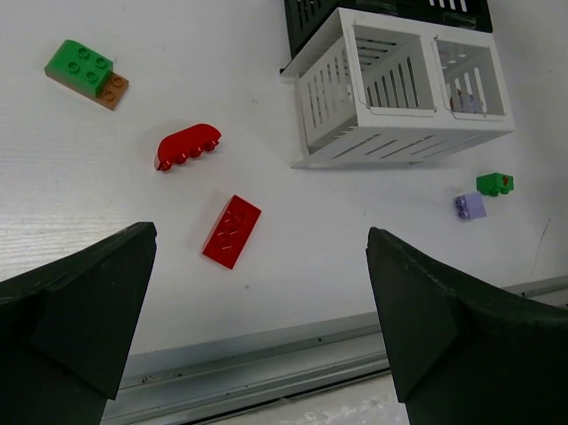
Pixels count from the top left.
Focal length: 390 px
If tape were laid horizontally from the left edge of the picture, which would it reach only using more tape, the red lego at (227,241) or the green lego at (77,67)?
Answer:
the red lego
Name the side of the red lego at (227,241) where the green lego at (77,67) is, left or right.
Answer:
left
